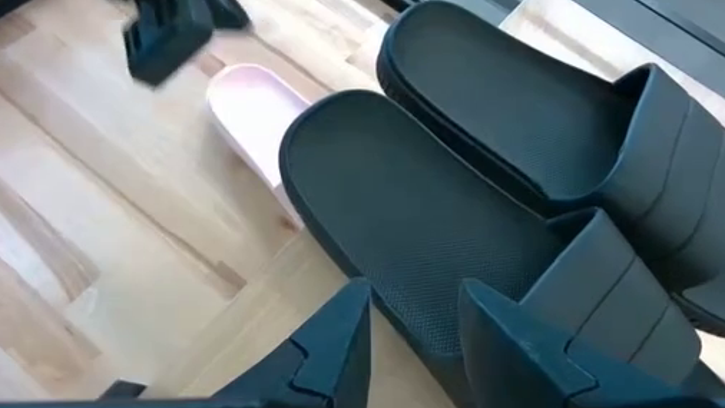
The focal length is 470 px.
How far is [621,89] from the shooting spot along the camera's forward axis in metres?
0.285

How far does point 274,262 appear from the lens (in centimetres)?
25.9

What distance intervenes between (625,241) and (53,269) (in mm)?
417

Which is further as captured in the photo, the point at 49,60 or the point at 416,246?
the point at 49,60

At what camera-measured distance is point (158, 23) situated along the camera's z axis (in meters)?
0.264

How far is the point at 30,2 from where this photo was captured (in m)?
0.502

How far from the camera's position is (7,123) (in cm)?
44.2

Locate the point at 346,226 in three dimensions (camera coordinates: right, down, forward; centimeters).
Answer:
(-0.8, 1.2, 24.1)

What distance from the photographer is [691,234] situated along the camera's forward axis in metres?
0.218

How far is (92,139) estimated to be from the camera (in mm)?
442

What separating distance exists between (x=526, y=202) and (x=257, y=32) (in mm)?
375

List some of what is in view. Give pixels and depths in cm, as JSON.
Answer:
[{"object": "strap", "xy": [613, 292], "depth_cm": 19.4}, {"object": "black slide", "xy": [399, 235], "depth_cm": 24.2}]

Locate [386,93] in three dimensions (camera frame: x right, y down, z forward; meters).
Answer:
(0.015, -0.067, 0.286)

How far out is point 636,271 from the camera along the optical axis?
202 mm

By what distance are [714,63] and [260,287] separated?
348mm

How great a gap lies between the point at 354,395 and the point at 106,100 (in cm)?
47.7

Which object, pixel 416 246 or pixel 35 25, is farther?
pixel 35 25

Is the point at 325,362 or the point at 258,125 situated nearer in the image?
the point at 325,362
